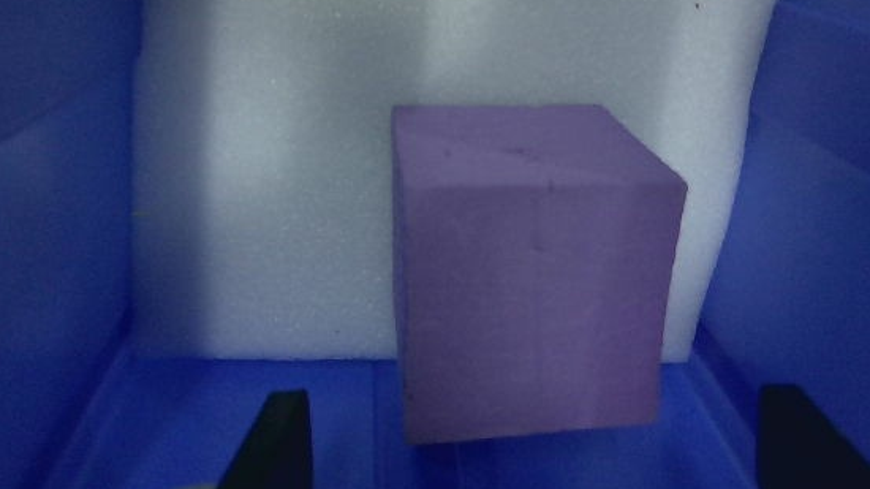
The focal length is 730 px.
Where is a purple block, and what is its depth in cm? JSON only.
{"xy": [538, 216], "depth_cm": 15.4}
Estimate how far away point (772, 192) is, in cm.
20.3
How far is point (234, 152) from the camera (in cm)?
20.0
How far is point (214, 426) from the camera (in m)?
0.199
